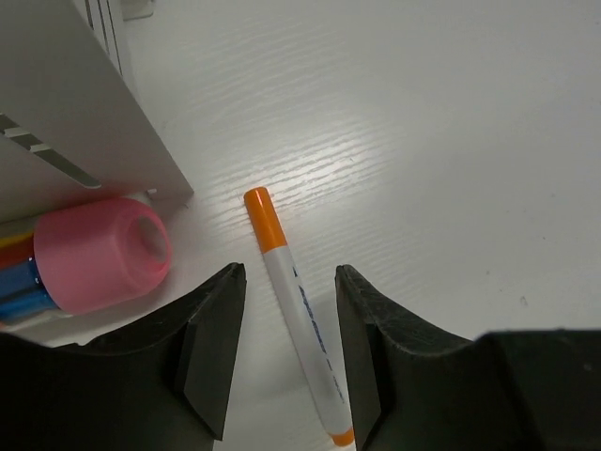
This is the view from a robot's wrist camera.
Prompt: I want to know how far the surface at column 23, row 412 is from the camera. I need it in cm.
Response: approx. 3.8 cm

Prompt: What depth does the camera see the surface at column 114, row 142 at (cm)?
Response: approx. 11.1 cm

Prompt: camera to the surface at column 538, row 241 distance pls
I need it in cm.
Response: approx. 19.5 cm

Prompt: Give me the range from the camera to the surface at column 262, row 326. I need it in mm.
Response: approx. 172 mm

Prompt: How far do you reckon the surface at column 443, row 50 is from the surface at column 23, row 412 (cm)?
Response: approx. 23.7 cm

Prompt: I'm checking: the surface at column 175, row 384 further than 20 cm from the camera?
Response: no

